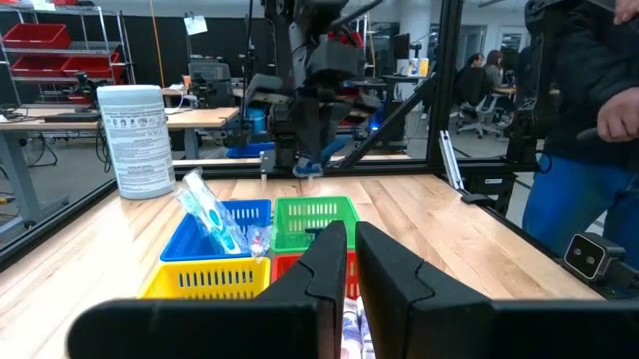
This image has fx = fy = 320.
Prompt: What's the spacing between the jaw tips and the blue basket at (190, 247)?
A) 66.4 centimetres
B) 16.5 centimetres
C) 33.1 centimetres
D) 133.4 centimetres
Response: C

